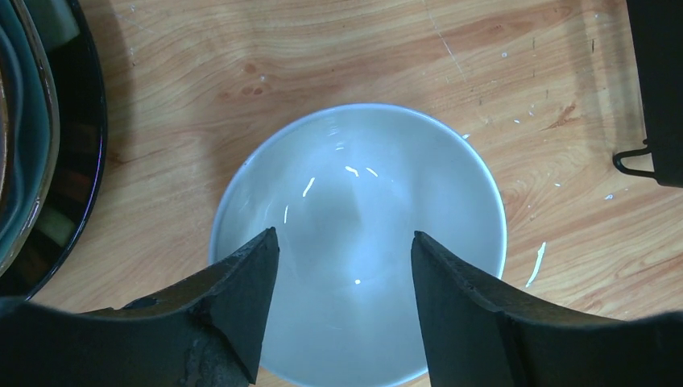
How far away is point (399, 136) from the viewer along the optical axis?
151 millimetres

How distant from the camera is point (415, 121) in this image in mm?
133

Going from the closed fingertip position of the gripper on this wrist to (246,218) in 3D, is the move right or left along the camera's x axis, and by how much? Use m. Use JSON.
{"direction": "left", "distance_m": 0.039}

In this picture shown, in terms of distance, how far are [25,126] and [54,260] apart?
0.183 feet

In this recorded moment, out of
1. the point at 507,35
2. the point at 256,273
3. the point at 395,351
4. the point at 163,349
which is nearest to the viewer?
the point at 163,349

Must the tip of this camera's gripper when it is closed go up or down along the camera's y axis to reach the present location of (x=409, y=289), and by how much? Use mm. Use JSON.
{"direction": "down", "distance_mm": 30}

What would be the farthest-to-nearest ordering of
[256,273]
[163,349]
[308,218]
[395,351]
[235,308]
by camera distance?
[308,218] > [395,351] > [256,273] > [235,308] > [163,349]

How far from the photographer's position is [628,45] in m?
0.224

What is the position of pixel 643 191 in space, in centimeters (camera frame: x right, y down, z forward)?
(21.5, -0.4, 24.9)

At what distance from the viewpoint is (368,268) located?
185 millimetres

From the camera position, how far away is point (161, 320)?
0.056 meters

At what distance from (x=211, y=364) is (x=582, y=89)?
255mm

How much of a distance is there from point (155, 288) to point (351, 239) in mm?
105

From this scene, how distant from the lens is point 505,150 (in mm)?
216

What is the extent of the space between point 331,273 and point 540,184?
0.150 metres

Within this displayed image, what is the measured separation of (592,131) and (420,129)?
0.531 ft

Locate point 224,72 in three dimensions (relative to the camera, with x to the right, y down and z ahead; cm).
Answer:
(-6.1, -6.1, 17.0)

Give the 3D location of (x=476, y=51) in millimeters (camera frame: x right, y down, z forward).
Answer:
(74, -84, 199)

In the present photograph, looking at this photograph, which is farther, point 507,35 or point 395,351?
point 507,35

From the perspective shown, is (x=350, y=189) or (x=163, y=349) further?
(x=350, y=189)

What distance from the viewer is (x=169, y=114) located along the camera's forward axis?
16.8cm

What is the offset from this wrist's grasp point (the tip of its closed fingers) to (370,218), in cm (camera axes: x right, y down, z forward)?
(1.3, -0.6, 3.3)

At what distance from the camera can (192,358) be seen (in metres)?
0.067

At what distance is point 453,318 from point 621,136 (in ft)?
0.742

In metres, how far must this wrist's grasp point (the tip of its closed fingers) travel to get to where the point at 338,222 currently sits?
0.031

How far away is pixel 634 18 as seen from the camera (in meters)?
0.188
